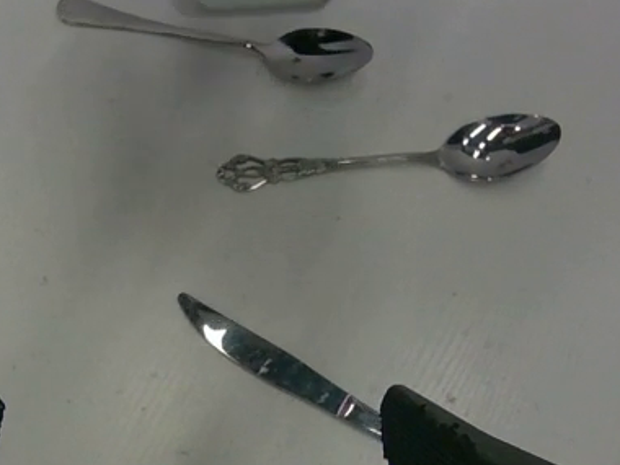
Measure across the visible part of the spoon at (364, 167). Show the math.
Physical span: about 16.0 cm
Edges: (231, 188), (560, 138)
Span in pixels = sqrt((560 - 231)^2 + (188 - 138)^2) = 333 px
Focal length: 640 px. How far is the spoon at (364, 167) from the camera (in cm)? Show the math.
Distance from the camera = focal length * physical span / span in pixels = 640 * 16.0 / 333 = 30.8 cm
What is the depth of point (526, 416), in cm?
28.7
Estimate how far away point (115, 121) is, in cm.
32.7
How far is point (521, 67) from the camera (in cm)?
33.4
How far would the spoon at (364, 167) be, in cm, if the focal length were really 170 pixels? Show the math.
Distance from the camera = focal length * physical span / span in pixels = 170 * 16.0 / 333 = 8.2 cm
